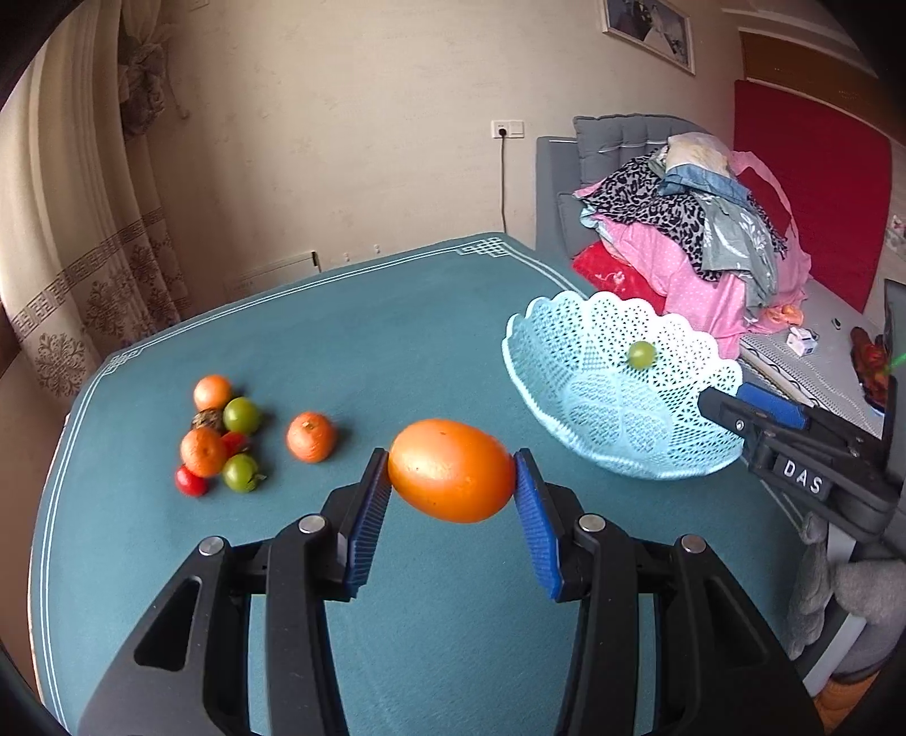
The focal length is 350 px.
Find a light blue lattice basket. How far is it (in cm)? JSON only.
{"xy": [637, 423], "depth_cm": 25.5}
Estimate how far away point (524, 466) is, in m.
0.105
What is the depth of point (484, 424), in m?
0.277
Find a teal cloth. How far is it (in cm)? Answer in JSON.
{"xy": [451, 640], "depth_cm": 15.7}
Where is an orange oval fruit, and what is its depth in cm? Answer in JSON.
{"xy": [445, 466], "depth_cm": 10.2}
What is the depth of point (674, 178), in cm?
96.2
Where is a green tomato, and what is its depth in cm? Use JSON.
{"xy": [240, 415], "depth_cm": 26.0}
